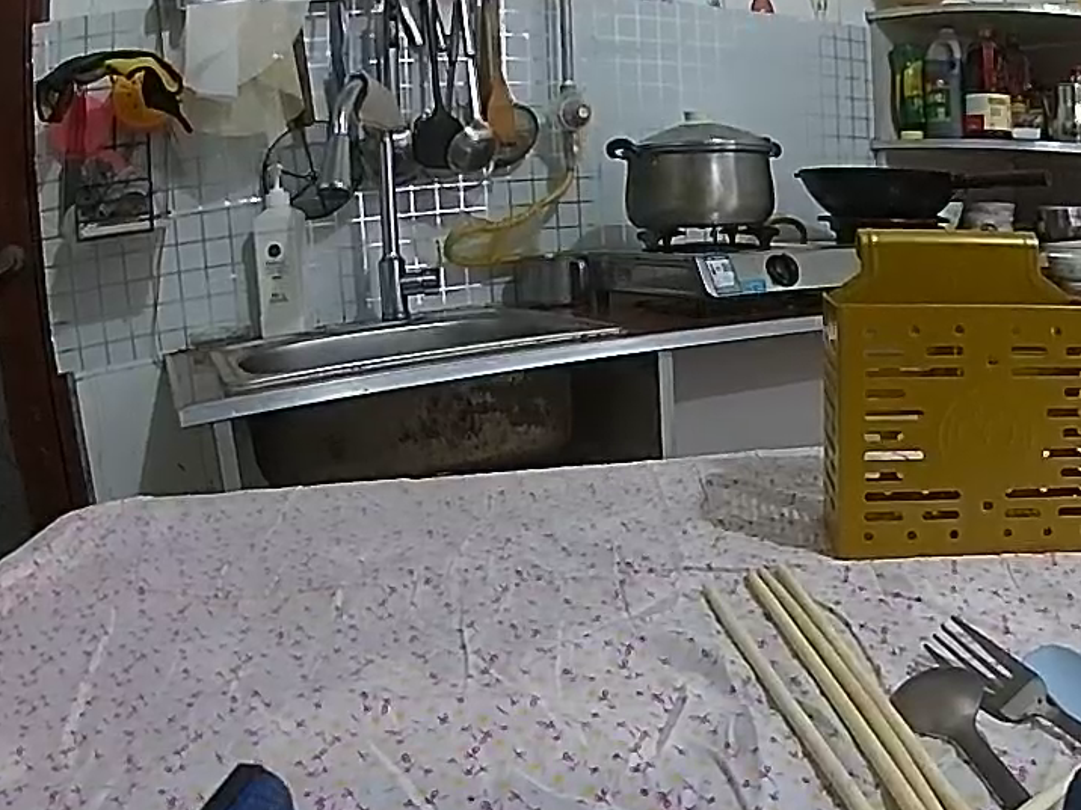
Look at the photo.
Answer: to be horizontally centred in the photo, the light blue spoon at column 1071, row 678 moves left.
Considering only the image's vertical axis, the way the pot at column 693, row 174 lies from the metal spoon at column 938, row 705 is up.
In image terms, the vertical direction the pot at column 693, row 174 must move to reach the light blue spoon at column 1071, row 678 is down.
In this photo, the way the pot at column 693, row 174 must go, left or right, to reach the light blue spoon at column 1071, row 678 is right.
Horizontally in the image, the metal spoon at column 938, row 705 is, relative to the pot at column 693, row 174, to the right.
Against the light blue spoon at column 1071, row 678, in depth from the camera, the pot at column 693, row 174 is farther.
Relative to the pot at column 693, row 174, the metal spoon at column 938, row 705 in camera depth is closer.
